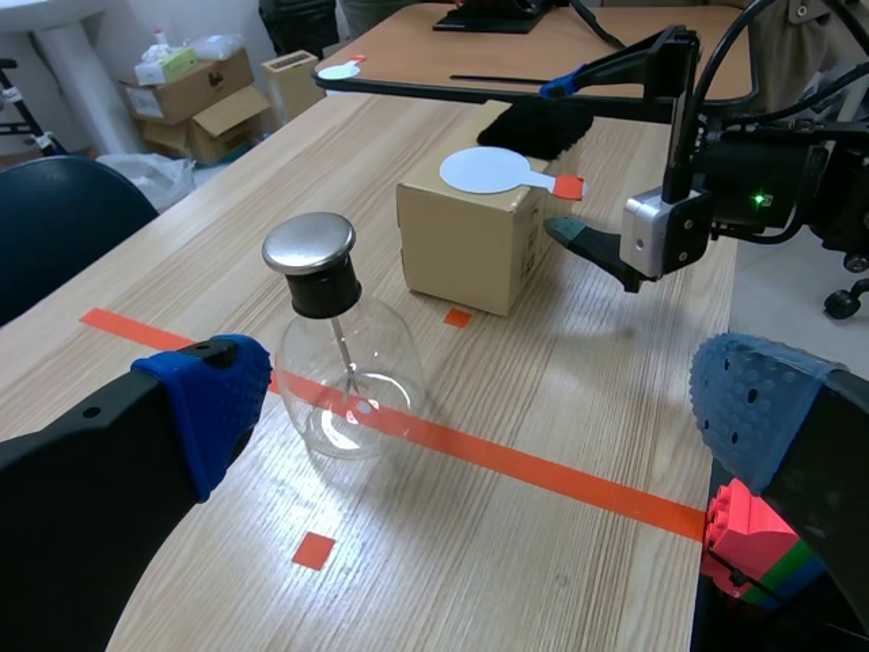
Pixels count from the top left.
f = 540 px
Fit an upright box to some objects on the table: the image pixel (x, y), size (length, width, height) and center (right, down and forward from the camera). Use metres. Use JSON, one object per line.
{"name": "clear glass bottle", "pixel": [346, 361], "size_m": [0.078, 0.065, 0.155], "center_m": [-0.055, 0.019, 0.325]}

